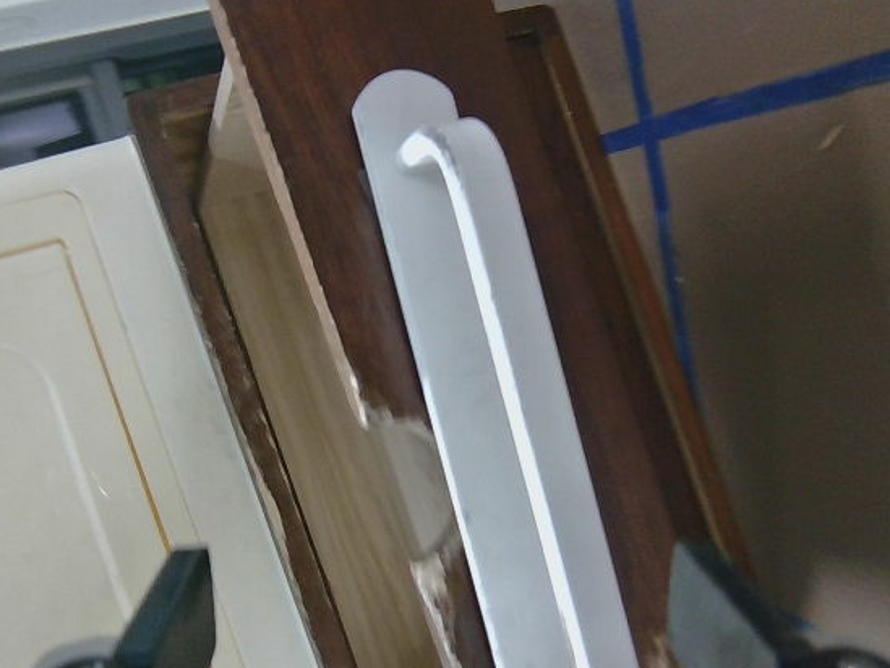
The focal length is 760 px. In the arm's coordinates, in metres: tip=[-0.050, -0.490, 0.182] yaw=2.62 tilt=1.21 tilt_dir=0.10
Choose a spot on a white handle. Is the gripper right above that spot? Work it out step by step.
White handle: pixel (445, 266)
Going straight down, the gripper lands at: (482, 531)
Offset right in the picture ~ -0.039 m
Offset up in the picture ~ 0.041 m
Picture right, in the arm's axes = (cos(yaw), sin(yaw)) = (cos(2.62), sin(2.62)) = (-0.867, 0.498)
Picture up, in the arm's axes = (-sin(yaw), cos(yaw)) = (-0.498, -0.867)
Move = offset right * picture right + offset up * picture up = -0.039 * (-0.867, 0.498) + 0.041 * (-0.498, -0.867) = (0.013, -0.055) m
Target = tip + move = (-0.050, -0.490) + (0.013, -0.055) = (-0.037, -0.545) m
Length of the move = sqrt(0.013**2 + (-0.055)**2) = 0.057 m
Lined up (within 0.02 m)? 0.057 >= 0.02, so no
